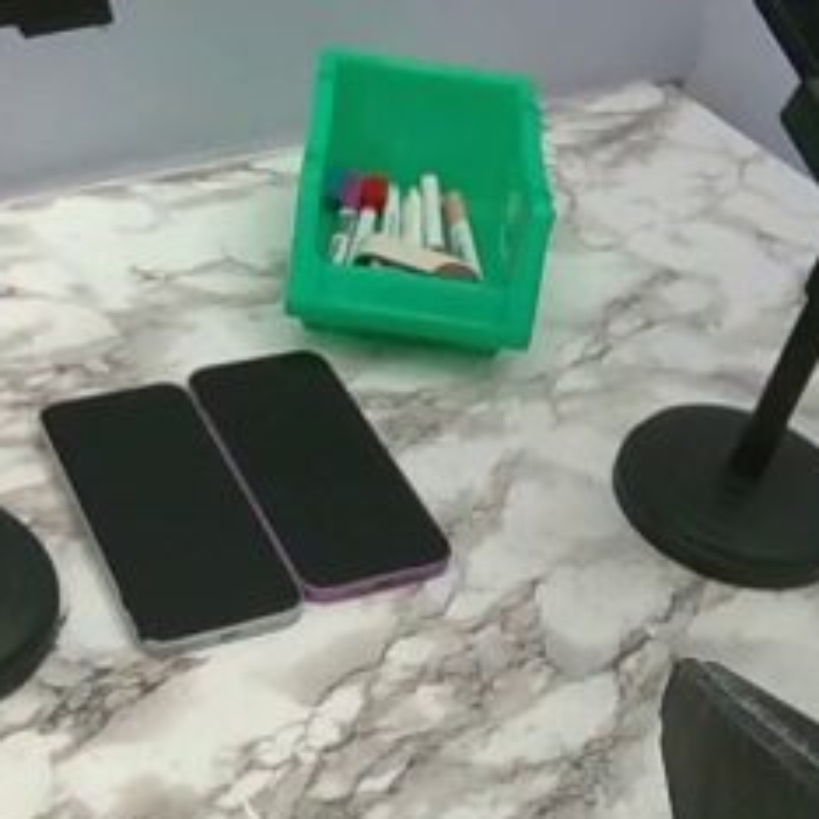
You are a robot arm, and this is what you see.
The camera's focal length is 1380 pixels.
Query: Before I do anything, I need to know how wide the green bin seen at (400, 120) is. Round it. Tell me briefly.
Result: Looks like 12 cm.
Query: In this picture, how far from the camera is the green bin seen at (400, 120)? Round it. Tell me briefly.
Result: Depth: 77 cm.
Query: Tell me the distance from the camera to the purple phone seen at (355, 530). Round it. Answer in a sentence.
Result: The purple phone seen at (355, 530) sits about 58 cm away.
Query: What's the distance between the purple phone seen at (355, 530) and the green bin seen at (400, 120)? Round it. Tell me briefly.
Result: Around 30 cm, point to point.
